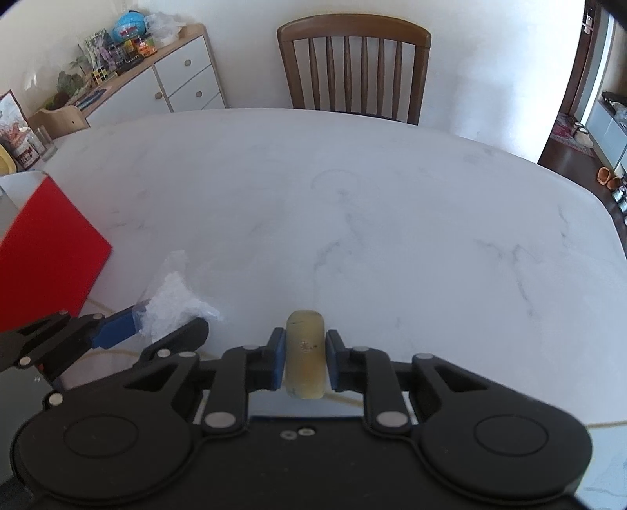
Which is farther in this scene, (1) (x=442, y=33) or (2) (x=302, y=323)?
(1) (x=442, y=33)

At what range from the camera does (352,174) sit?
10.16 inches

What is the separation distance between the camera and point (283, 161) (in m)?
0.28

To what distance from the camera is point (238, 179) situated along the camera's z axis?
274mm

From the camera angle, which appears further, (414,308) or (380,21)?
(380,21)

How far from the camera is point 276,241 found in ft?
0.75

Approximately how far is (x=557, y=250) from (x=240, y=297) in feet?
0.91

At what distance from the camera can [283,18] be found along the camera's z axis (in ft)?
2.29

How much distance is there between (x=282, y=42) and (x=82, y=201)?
731 millimetres

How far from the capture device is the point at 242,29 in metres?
0.76

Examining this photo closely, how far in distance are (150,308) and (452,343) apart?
19.7 centimetres

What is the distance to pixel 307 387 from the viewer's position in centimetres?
13.4

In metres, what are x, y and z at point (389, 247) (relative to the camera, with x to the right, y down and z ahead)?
(0.062, -0.015, 0.214)

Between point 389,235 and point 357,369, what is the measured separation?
0.14m

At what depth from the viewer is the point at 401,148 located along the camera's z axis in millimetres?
272

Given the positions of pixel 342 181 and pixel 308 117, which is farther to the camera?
pixel 308 117

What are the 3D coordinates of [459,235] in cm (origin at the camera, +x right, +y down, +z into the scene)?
(12.4, -2.5, 21.2)

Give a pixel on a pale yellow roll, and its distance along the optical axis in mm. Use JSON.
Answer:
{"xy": [305, 355], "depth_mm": 136}
